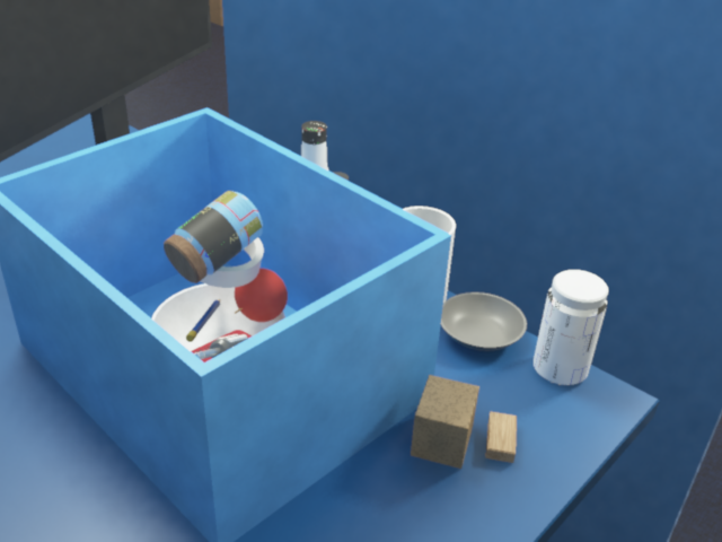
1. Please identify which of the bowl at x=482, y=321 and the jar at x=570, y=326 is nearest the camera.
The jar
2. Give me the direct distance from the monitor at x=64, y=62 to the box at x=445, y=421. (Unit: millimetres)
722 mm
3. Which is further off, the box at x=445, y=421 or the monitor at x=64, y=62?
The monitor
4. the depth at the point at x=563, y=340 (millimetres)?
906 mm
